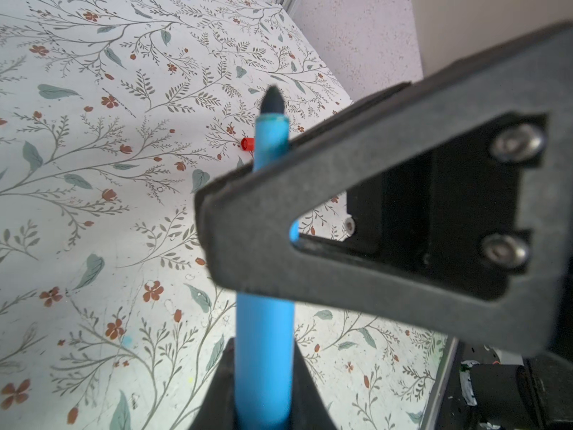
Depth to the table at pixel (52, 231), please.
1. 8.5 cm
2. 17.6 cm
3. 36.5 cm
2. 17.6 cm
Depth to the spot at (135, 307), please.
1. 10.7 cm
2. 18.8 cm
2. 18.8 cm
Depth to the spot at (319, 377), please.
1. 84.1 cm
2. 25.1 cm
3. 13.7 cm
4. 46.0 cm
2. 25.1 cm
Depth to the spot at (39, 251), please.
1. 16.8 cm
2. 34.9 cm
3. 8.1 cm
1. 16.8 cm
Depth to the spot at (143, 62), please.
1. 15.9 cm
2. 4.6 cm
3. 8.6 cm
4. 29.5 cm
4. 29.5 cm
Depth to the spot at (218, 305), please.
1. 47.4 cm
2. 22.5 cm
2. 22.5 cm
